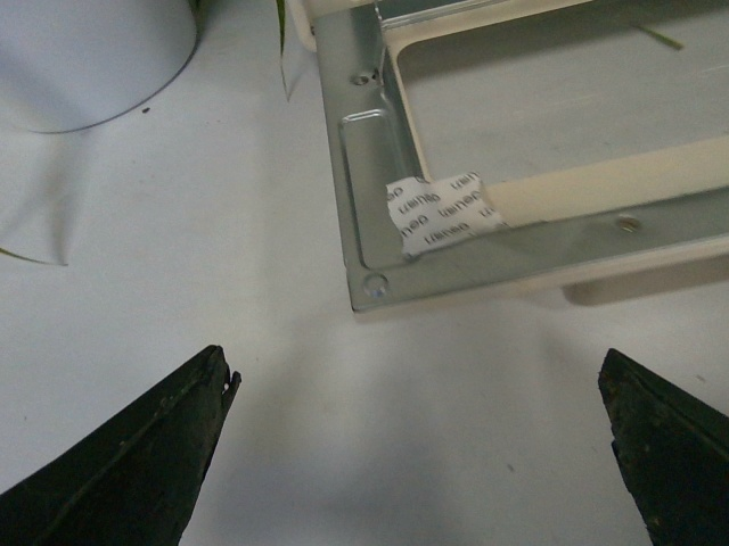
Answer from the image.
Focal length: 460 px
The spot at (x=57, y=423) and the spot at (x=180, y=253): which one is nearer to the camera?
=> The spot at (x=57, y=423).
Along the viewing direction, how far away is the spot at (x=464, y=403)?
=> 15.1 cm.
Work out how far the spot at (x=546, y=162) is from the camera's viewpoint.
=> 19.7 cm.
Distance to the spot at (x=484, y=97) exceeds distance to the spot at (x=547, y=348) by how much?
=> 6.9 cm.
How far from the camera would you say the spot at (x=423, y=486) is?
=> 14.0 cm.
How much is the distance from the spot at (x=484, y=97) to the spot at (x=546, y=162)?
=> 5.3 cm.
